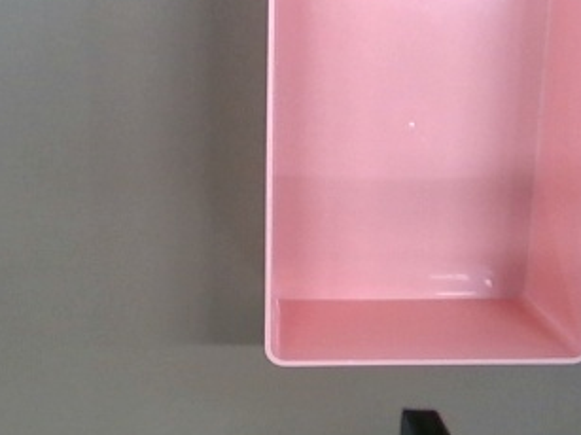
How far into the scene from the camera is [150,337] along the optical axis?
0.64 m

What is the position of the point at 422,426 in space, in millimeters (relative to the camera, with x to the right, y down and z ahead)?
(24, 39, 142)

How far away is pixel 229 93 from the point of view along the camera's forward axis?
58.6 cm

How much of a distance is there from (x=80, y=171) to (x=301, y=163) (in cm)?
18.3

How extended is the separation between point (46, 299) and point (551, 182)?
1.412 feet

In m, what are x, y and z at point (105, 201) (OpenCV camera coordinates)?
(-0.155, -0.014, 0.602)

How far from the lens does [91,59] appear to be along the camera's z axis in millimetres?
569

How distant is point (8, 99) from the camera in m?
0.57

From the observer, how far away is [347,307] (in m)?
0.63

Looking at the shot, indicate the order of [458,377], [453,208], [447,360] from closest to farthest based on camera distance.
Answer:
[447,360], [453,208], [458,377]

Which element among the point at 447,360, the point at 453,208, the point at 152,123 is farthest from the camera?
the point at 453,208

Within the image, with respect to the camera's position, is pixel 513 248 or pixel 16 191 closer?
pixel 16 191

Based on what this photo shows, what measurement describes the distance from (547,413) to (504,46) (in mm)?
332

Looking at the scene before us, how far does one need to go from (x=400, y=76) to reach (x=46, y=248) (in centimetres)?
32.7

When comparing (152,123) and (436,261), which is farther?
(436,261)

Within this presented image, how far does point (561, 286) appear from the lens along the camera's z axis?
1.961ft

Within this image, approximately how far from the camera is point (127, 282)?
24.51 inches

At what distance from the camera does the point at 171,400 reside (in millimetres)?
656

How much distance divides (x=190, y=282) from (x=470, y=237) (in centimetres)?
24.1

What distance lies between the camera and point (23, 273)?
612 millimetres

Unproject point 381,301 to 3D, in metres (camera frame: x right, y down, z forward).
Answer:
(0.076, 0.071, 0.641)
